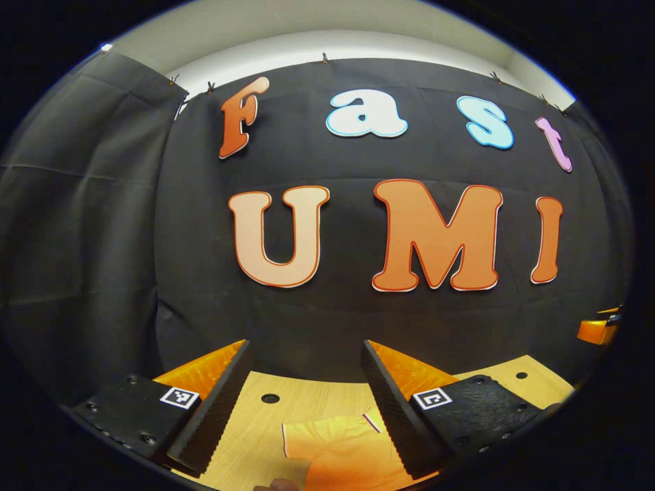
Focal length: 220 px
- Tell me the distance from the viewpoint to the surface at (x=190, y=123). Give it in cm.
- 64.5 centimetres
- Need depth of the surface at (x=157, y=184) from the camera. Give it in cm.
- 60.5 centimetres
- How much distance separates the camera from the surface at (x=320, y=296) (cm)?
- 61.2 centimetres
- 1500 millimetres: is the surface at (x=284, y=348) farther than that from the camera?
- no
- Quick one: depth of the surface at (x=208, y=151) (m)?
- 0.682 metres
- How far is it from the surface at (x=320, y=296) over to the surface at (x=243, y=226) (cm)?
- 34.3 centimetres
